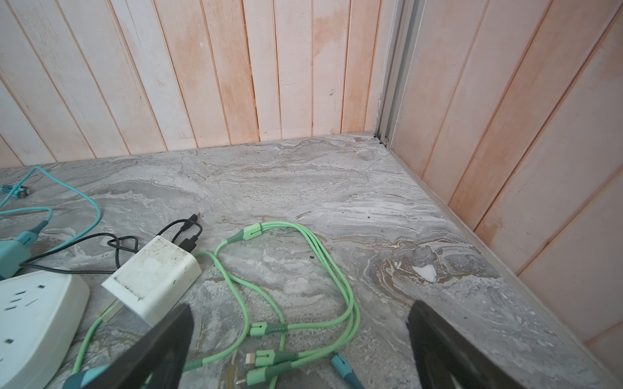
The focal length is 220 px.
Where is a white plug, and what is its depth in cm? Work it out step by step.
Position in the image: (152, 280)
Edges: (132, 257), (179, 298)
Size in pixels = sqrt((179 - 132)**2 + (298 - 257)**2) = 62 px
Actual size ~ 5.7 cm
Distance = focal length * actual size / size in pixels = 220 * 5.7 / 62 = 20.2 cm
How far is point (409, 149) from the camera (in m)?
0.44
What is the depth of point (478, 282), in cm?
20.8
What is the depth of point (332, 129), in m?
0.50
